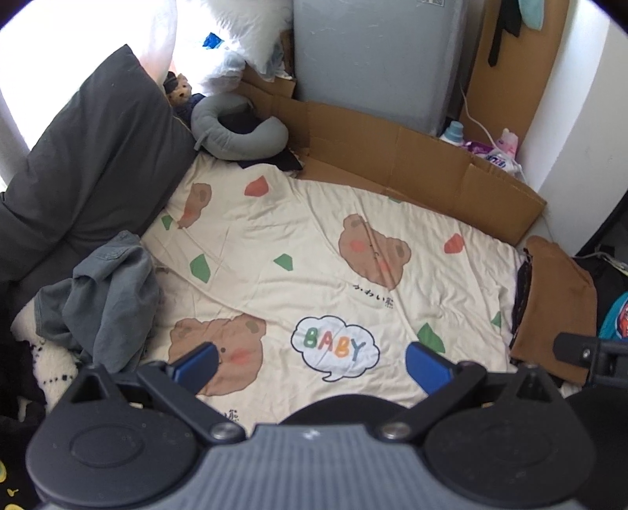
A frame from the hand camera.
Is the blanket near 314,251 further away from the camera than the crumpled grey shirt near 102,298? Yes.
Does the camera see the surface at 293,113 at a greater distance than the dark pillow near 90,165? Yes.
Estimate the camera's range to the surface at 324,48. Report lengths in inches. 23.0
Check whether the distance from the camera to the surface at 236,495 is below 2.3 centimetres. No.
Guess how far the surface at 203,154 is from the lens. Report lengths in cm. 75.3
